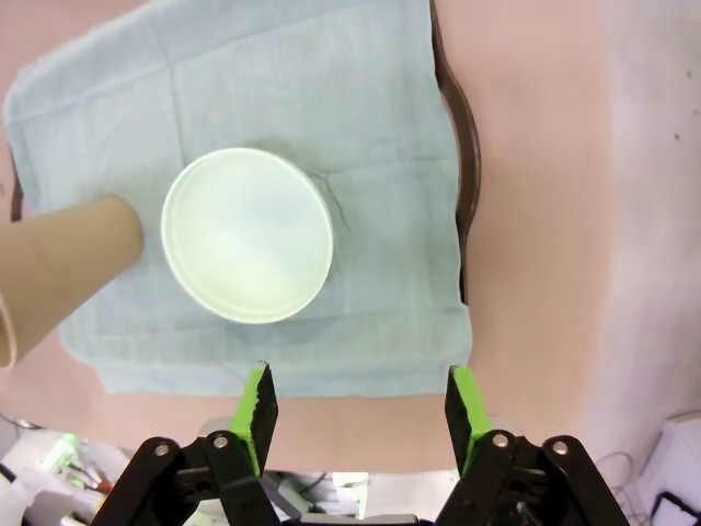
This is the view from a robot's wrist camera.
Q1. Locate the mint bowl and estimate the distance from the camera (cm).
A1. x=245, y=235, 28 centimeters

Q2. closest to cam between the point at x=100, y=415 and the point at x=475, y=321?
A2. That would be the point at x=475, y=321.

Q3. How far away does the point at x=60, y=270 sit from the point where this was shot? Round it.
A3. The camera is 21 centimeters from the point at x=60, y=270.

